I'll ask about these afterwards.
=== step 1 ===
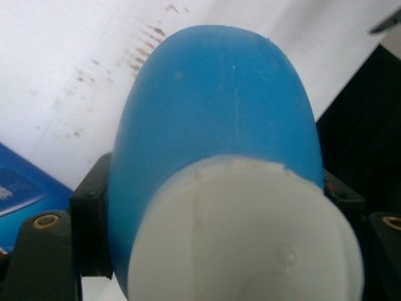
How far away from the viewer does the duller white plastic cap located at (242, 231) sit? 0.060 meters
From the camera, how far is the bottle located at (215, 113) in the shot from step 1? 0.076 meters
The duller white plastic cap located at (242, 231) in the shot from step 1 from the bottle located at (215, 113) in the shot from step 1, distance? 0.033 meters
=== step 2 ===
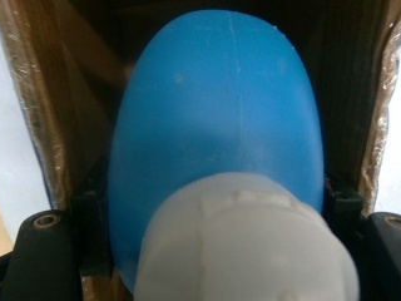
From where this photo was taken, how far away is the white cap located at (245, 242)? 0.050 meters
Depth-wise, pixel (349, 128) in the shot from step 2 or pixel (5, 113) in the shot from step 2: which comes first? Pixel (349, 128) in the shot from step 2
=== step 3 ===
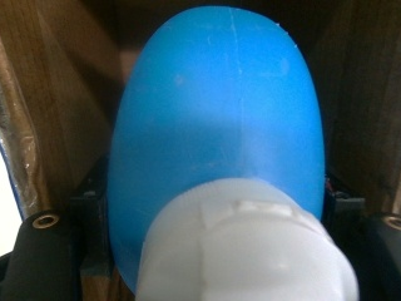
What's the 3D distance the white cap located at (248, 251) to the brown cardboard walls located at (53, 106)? 0.057 meters
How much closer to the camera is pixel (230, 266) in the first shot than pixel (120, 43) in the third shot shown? 0.135 meters
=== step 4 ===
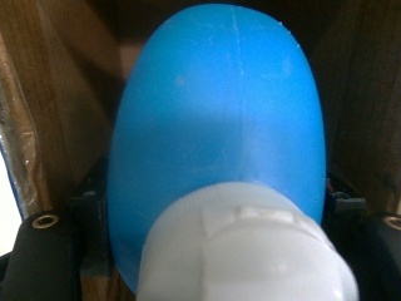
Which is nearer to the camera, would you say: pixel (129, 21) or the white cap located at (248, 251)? The white cap located at (248, 251)
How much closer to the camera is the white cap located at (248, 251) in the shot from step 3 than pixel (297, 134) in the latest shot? 0.022 meters
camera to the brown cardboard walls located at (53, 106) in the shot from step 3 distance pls 0.066 meters
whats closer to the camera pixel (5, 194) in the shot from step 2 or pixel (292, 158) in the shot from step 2 Pixel (292, 158) in the shot from step 2
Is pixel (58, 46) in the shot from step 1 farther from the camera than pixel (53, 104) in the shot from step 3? Yep
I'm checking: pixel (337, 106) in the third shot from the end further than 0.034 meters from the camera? Yep
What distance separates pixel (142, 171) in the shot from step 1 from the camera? 0.078 meters
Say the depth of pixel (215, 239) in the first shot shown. 0.059 meters
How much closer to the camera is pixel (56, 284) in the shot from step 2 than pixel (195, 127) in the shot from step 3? 0.020 meters
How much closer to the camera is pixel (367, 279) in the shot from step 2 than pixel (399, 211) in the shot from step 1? 0.358 meters
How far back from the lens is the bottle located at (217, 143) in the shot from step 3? 0.069 meters
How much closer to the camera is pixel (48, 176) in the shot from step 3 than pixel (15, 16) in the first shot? 0.284 meters
